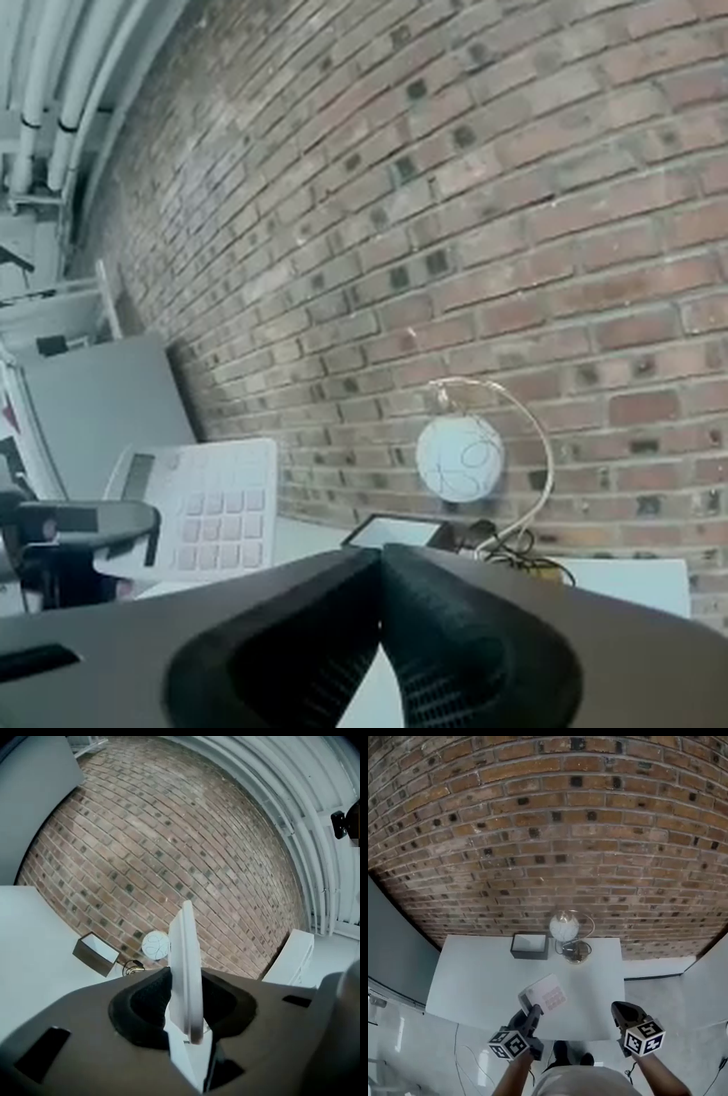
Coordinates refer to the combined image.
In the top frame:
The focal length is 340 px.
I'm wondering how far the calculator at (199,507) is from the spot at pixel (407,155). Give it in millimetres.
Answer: 589
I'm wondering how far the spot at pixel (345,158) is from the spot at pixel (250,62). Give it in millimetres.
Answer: 454
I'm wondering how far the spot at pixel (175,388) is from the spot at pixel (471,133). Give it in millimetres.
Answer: 1216
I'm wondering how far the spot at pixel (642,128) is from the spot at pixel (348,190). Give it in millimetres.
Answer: 501
